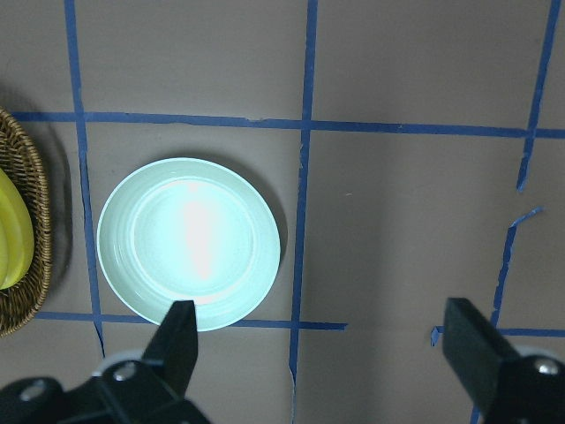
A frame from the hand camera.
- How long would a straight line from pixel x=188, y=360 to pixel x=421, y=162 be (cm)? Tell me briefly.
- Estimated: 37.1 centimeters.
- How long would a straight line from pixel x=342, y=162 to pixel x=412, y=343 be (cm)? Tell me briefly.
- Estimated: 24.2 centimeters.
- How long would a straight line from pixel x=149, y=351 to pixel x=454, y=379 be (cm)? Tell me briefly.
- Estimated: 50.9 centimeters.
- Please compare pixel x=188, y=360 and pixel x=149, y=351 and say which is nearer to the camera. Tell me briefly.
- Looks like pixel x=149, y=351.
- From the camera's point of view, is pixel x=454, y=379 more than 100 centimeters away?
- Nope.
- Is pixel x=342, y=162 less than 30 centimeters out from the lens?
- Nope.
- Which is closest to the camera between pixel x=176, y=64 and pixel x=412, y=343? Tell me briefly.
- Pixel x=176, y=64 is in front.
